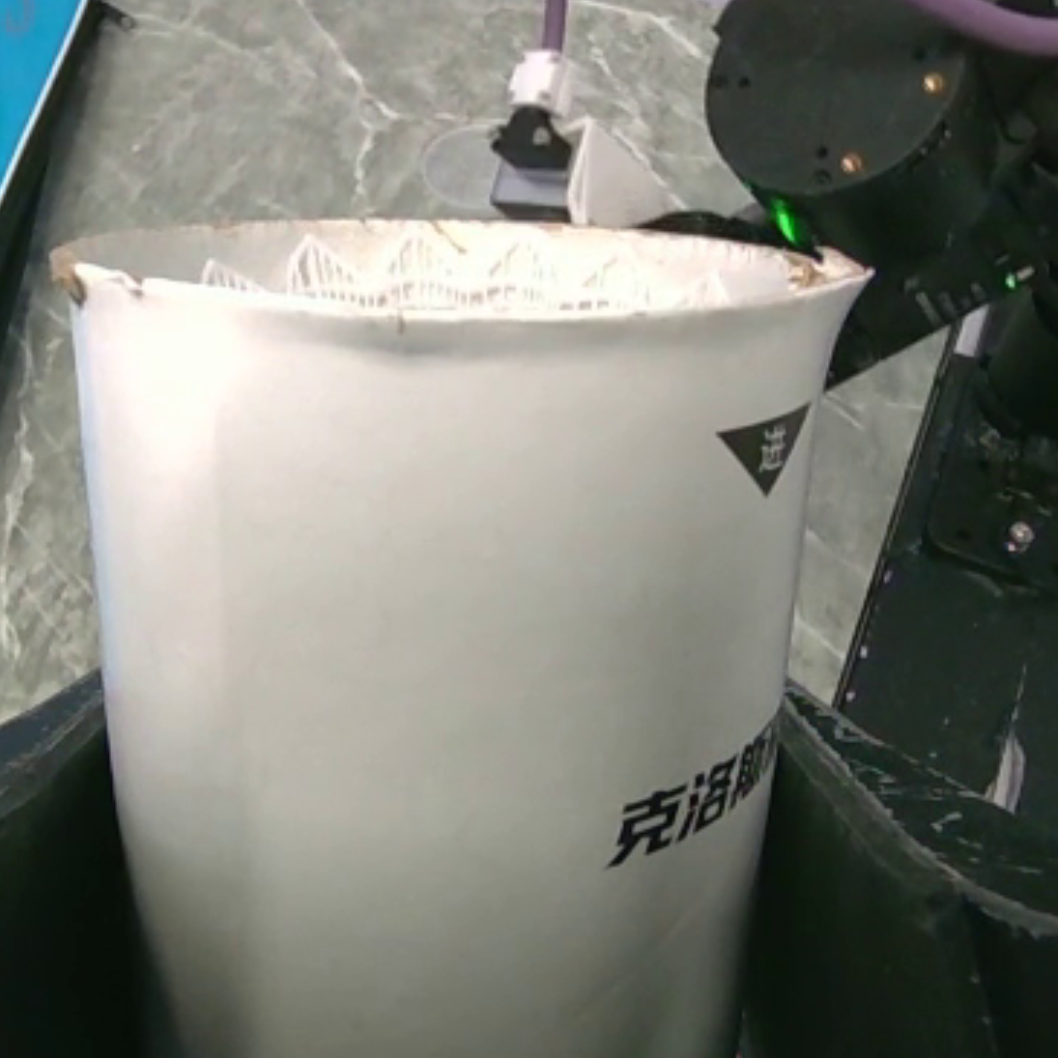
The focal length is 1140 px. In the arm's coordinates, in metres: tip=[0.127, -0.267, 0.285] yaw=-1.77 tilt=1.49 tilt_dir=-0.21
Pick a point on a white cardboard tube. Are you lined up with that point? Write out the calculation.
White cardboard tube: at (447, 560)
Spot straight below the gripper: (472, 1035)
Offset right in the image ≈ 0.000 m
Offset up in the image ≈ -0.032 m (measured in the arm's xy plane; from this camera angle, the point appears above the landing spot)
Image right, in the arm's axes = (cos(yaw), sin(yaw)) = (cos(-1.77), sin(-1.77)) = (-0.198, -0.980)
Image up, in the arm's axes = (-sin(yaw), cos(yaw)) = (0.980, -0.198)
Move = offset right × image right + offset up × image up = 0.000 × (-0.198, -0.980) + (-0.032) × (0.980, -0.198) = (-0.031, 0.006) m
Target = tip + move = (0.127, -0.267) + (-0.031, 0.006) = (0.096, -0.261) m
Distance to move = √((-0.031)² + 0.006²) = 0.032 m
Lined up (within 0.02 m)? 0.032 ≥ 0.02, so no
